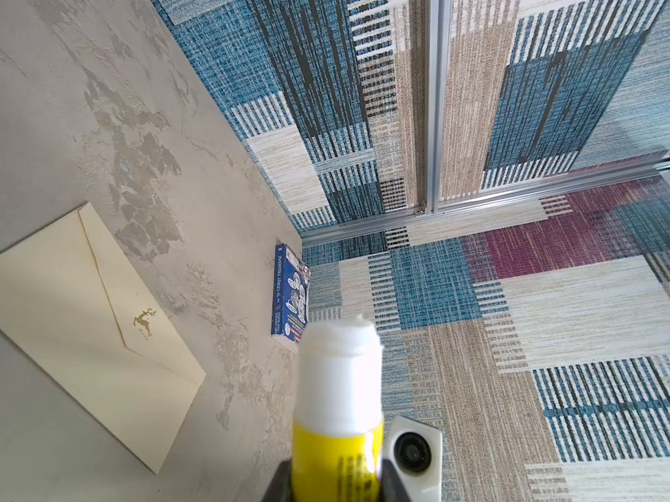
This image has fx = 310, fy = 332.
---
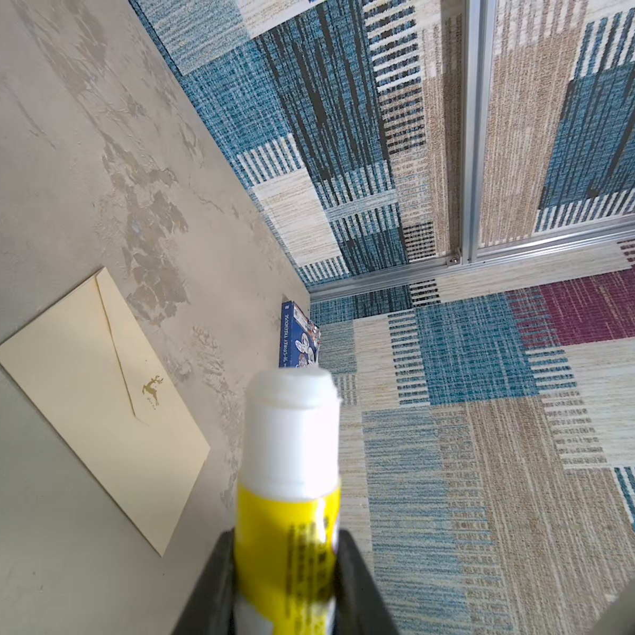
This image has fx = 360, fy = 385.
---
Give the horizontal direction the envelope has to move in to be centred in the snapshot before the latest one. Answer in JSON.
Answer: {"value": "right"}
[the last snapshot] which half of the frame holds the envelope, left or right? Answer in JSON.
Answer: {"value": "left"}
